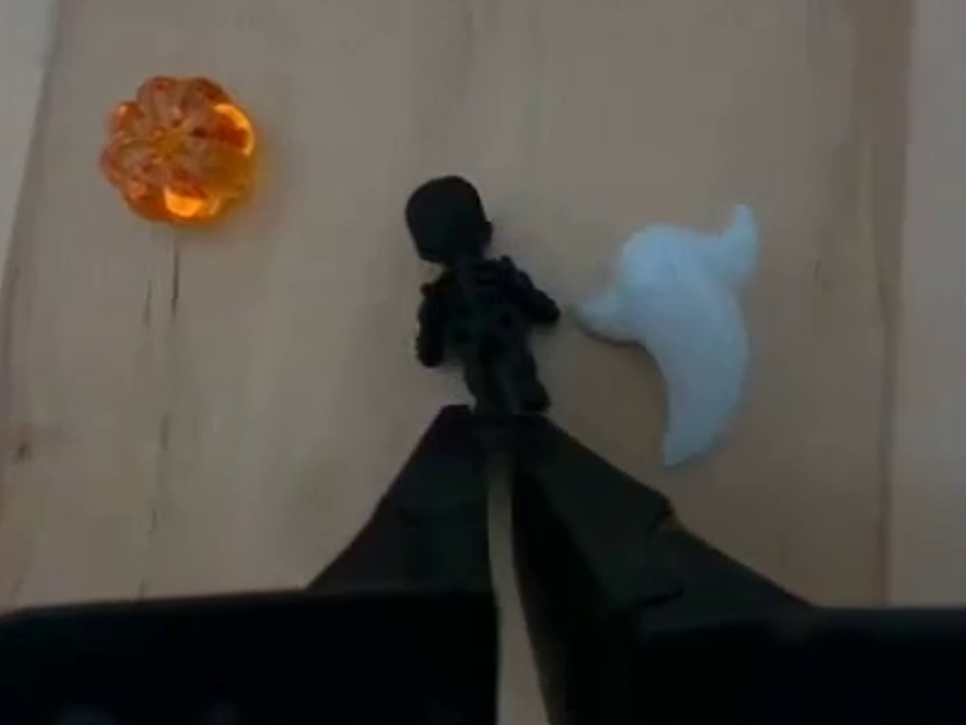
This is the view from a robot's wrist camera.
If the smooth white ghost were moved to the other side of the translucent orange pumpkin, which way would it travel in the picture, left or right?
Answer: left
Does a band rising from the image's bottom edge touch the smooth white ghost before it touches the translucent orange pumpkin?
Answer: yes
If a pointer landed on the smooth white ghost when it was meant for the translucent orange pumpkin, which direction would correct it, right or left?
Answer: left
